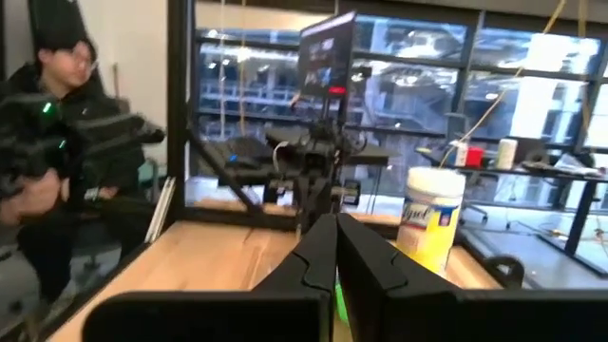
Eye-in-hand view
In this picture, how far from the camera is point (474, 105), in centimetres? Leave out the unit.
355.3
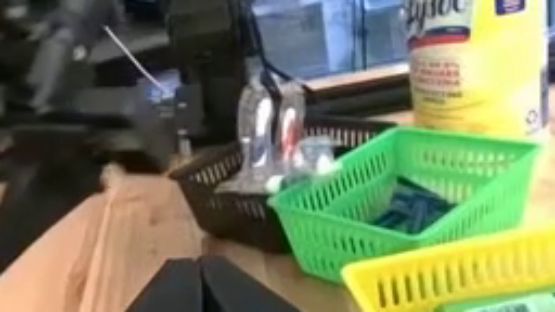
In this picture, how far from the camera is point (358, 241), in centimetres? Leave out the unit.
43.7
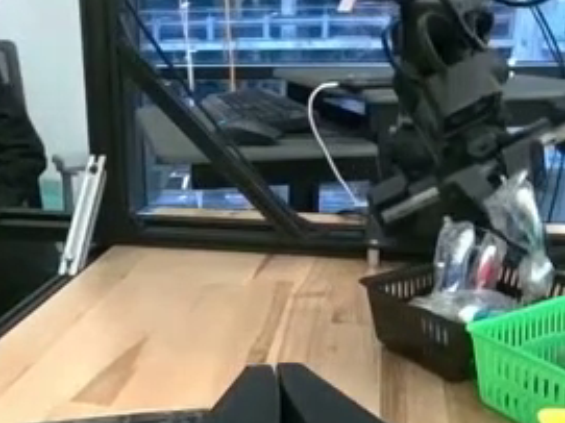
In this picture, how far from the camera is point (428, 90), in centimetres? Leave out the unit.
53.0
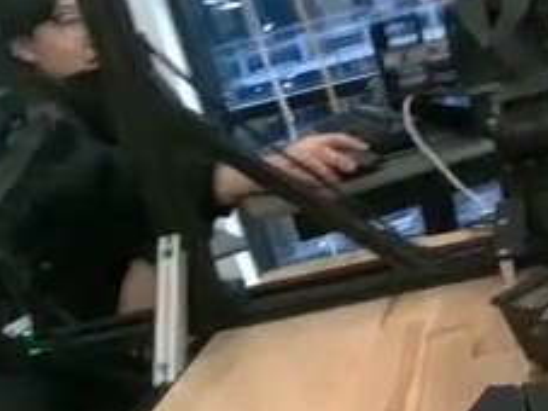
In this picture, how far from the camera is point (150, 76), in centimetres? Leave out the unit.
83.2
